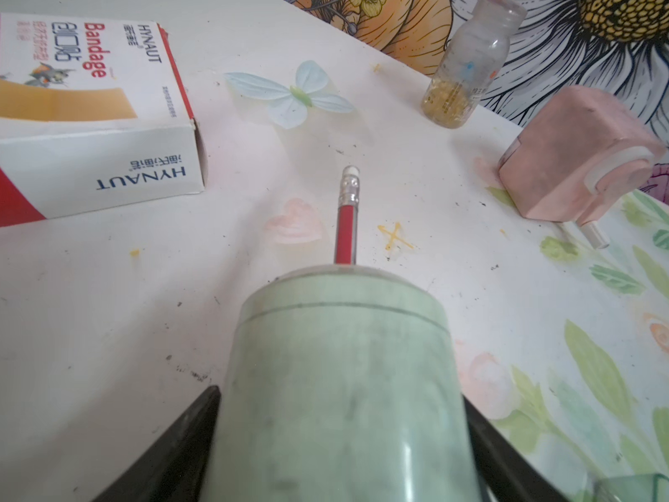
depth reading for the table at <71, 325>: 121 mm
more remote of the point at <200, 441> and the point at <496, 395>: the point at <496, 395>
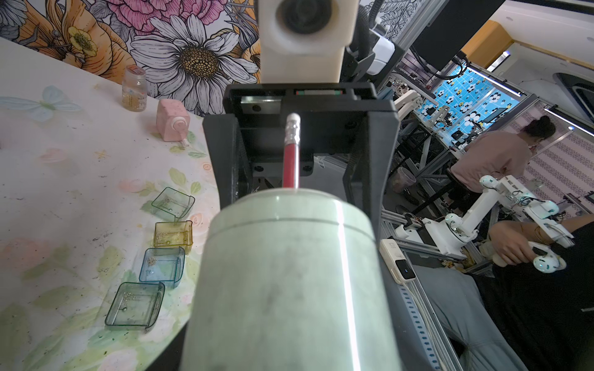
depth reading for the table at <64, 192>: 352 mm
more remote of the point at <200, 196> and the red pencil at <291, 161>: the point at <200, 196>
